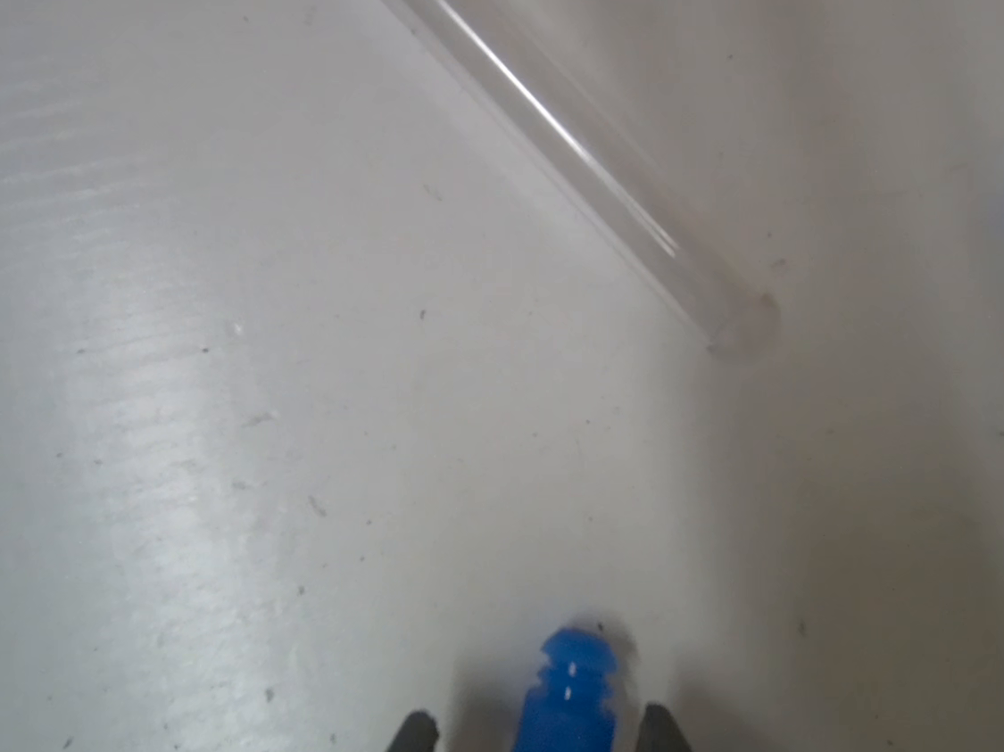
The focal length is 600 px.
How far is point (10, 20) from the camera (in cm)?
10.9
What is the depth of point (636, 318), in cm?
11.6
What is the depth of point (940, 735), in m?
0.118
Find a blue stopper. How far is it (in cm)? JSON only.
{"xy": [567, 728], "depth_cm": 9.7}
